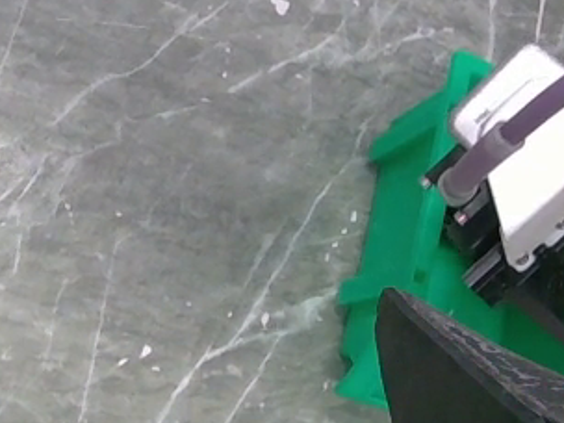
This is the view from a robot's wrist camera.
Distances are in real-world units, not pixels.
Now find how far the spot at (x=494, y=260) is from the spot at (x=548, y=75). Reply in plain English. As the crow flies, the spot at (x=548, y=75) to the spot at (x=494, y=260) is 8.5 centimeters.
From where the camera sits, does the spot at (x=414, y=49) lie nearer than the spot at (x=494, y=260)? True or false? False
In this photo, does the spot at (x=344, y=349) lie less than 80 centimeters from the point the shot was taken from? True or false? True
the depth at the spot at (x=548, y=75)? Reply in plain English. Relative to the camera, the spot at (x=548, y=75) sits at a depth of 25.2 centimeters.
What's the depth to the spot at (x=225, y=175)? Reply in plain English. The camera's distance to the spot at (x=225, y=175) comes out to 40.3 centimeters.
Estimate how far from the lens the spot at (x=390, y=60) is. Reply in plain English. The camera is separated from the spot at (x=390, y=60) by 46.6 centimeters.
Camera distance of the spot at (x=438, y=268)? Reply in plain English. The camera is separated from the spot at (x=438, y=268) by 40.2 centimeters.
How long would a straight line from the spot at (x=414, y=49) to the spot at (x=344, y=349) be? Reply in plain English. Going straight from the spot at (x=414, y=49) to the spot at (x=344, y=349) covers 20.1 centimeters.
